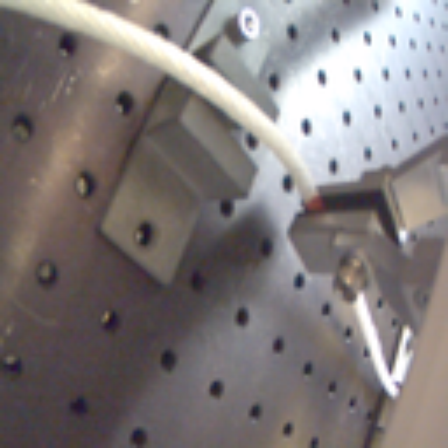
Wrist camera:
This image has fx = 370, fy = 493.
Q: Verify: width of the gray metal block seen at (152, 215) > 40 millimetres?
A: no
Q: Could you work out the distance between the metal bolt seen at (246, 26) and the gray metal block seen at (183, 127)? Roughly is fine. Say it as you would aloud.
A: sixty-one millimetres
